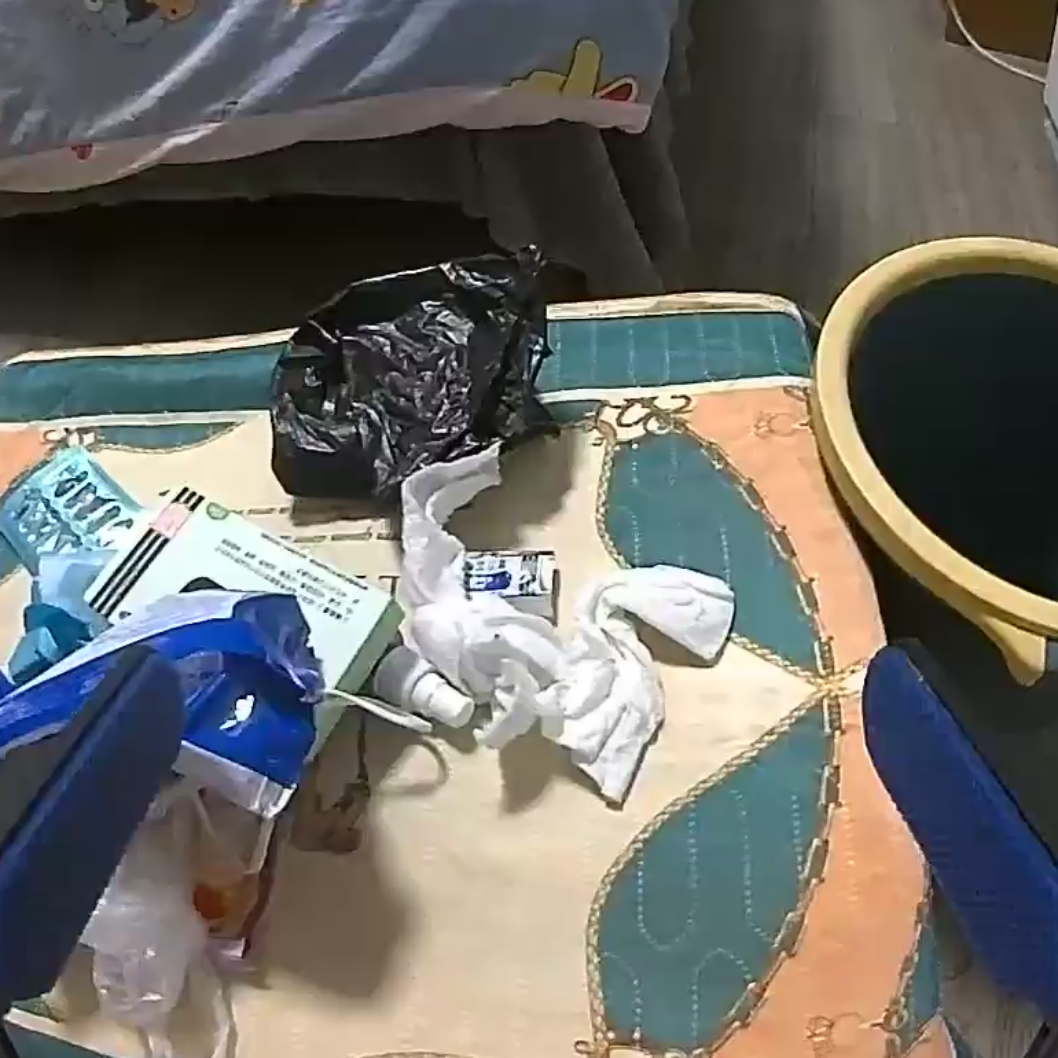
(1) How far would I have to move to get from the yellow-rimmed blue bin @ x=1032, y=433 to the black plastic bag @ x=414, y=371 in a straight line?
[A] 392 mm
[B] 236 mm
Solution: A
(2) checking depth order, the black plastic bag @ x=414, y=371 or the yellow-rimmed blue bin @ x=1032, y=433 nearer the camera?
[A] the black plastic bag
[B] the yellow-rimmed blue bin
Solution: A
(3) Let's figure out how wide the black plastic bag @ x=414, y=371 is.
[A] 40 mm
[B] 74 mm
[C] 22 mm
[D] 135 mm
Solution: D
